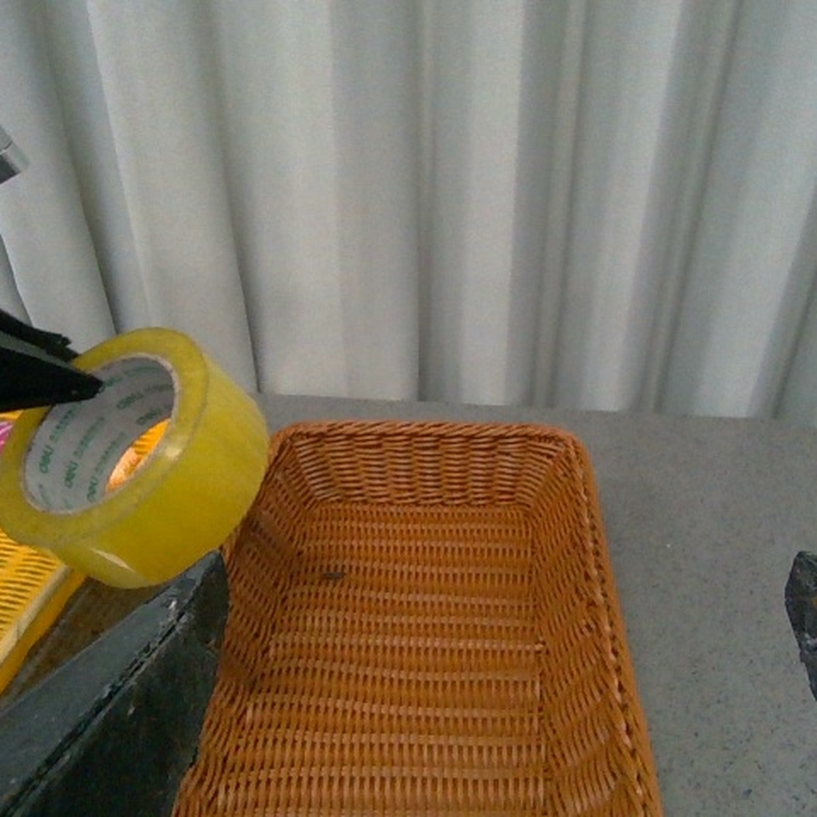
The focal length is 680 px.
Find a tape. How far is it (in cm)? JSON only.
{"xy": [133, 535], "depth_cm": 26.0}
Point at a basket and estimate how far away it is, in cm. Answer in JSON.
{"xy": [428, 659], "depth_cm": 40.5}
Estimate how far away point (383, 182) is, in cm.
59.3
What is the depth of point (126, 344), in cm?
30.8
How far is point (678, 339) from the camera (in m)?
0.697
